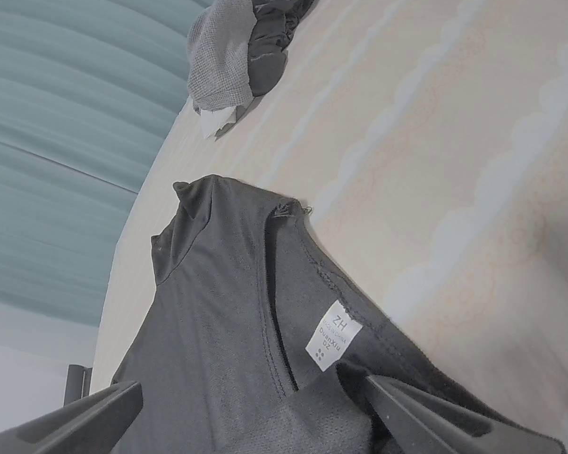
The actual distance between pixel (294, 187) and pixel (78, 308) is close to 272.5 centimeters.
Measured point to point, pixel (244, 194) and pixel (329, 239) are 9.8 centimeters apart.
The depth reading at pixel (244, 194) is 20.8 centimeters.
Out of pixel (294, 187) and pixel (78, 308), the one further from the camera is pixel (78, 308).
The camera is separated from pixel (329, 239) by 13.8 centimeters.
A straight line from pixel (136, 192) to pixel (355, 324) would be 176.8 centimeters long.
